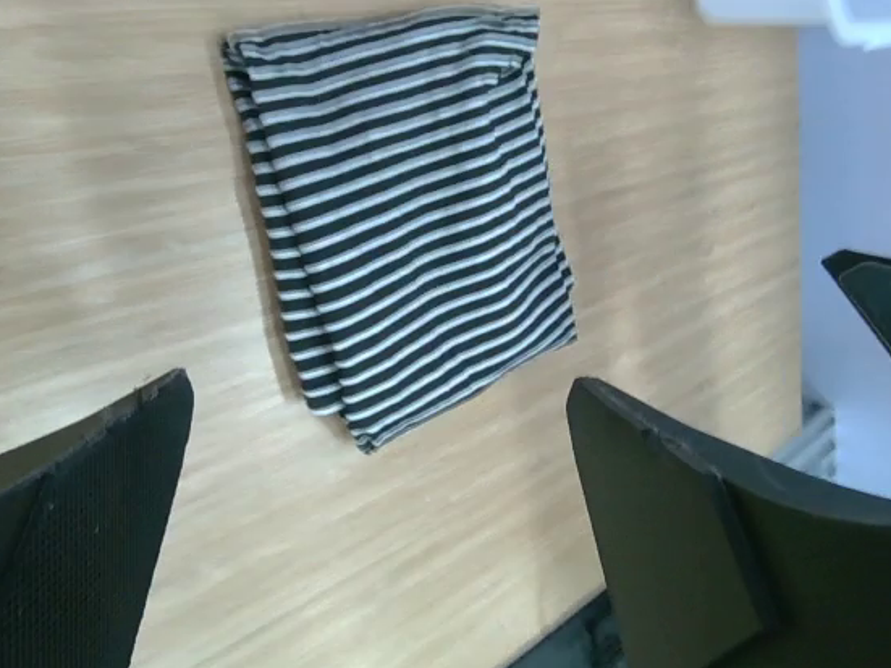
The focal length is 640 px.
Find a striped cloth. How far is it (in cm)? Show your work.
Position in the image: (395, 138)
Opposite edges: (378, 21), (429, 416)
Apparent size = √((429 - 378)² + (416 - 21)²) = 398 px
Actual size ≈ 19.5 cm
Depth = focal length × actual size / apparent size = 640 × 19.5 / 398 = 31.4 cm
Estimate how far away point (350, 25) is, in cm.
29.9
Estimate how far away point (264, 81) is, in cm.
26.6
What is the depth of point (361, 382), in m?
0.303
